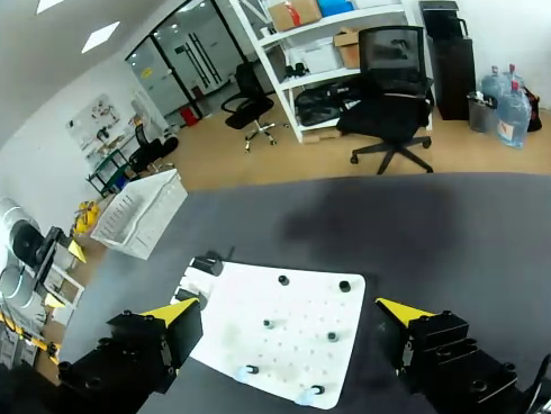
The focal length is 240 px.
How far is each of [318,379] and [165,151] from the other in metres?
4.257

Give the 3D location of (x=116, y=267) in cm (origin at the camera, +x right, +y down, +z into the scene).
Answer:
(-45.6, 16.1, 55.1)

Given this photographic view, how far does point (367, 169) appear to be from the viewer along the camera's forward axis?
1515 mm

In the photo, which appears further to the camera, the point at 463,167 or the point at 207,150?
the point at 207,150

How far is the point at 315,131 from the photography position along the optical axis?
2075mm

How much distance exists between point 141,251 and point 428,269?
0.555 meters

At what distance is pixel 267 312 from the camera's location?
277mm

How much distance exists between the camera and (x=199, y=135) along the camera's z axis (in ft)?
12.267

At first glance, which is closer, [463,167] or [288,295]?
[288,295]

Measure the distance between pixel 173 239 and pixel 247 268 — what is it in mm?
252

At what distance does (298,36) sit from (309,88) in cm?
54.3

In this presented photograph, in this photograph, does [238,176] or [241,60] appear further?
[241,60]

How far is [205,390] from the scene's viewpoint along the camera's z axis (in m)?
0.230

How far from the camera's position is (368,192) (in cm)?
34.9

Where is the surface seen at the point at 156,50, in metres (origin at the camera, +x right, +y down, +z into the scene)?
(-2.323, -3.014, 3.407)

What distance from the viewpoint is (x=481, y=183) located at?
0.849 ft

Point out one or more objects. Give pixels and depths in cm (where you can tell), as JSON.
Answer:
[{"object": "board", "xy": [276, 347], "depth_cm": 23.9}, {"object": "box", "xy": [141, 209]}]

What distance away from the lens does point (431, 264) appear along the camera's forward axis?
228 millimetres
